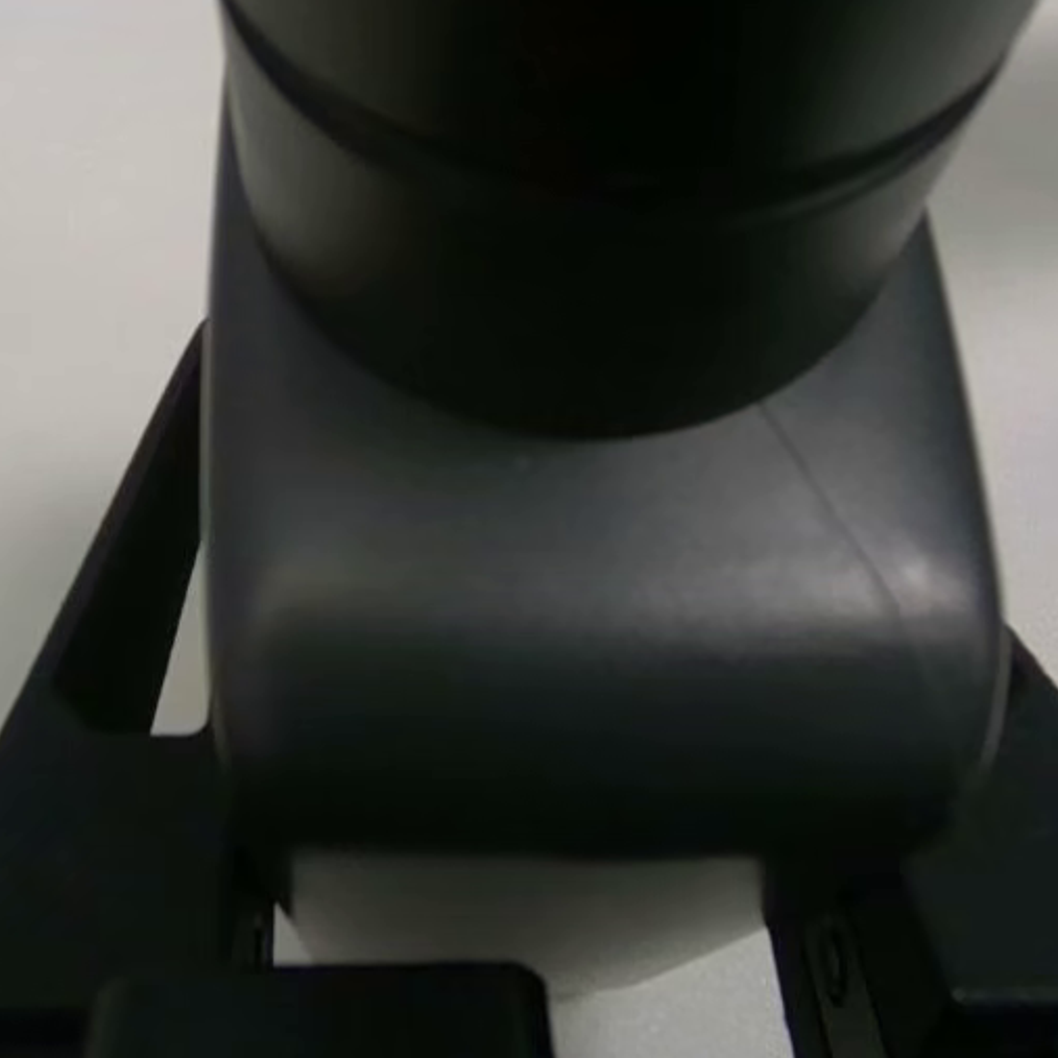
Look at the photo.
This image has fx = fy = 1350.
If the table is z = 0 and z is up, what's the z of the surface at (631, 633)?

It's 8.5 centimetres up.

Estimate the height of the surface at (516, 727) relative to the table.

It's 8.3 centimetres up.

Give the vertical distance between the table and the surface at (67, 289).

It's 0.0 centimetres up.

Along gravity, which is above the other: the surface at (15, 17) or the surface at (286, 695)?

It's the surface at (286, 695).

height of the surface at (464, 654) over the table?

It's 8.6 centimetres up.

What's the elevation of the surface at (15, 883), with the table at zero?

Its height is 7.3 centimetres.

